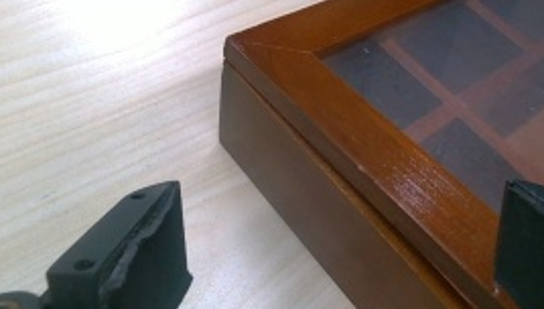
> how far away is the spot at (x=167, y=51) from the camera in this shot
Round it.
~0.24 m.
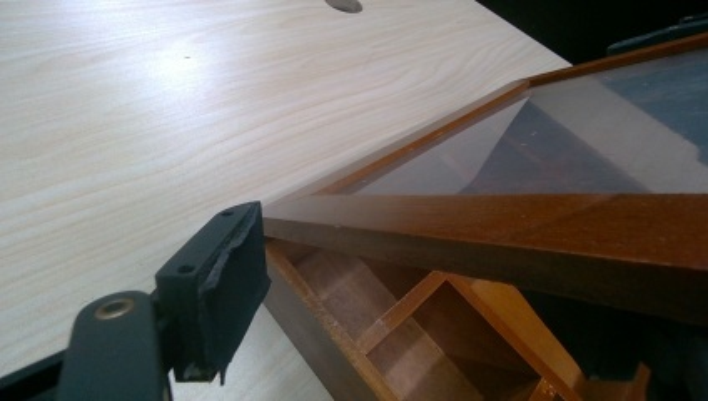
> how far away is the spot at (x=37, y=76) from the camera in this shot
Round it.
~0.25 m.
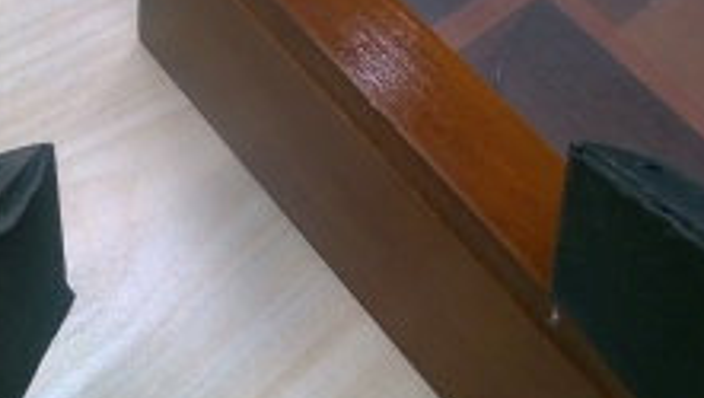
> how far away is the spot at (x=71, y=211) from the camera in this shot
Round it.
~0.16 m.
